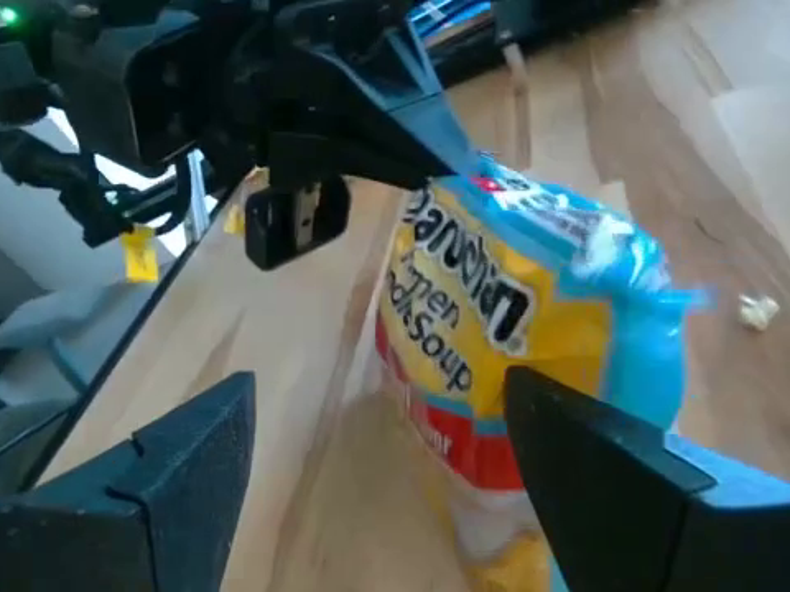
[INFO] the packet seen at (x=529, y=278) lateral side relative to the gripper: right
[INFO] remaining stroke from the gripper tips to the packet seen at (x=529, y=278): 0.011 m
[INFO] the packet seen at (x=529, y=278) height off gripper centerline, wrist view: up: 0.020 m
